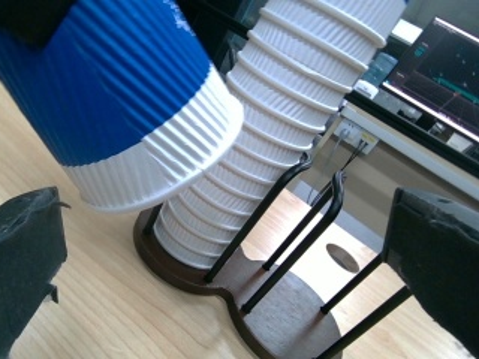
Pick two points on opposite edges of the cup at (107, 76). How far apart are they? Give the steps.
Physical size: about 5.6 cm
Endpoints: (35, 130), (185, 20)
Size in pixels = sqrt((185 - 35)^2 + (130 - 20)^2) = 186 px
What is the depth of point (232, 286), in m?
0.270
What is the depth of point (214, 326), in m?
0.244
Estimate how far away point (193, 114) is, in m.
0.098
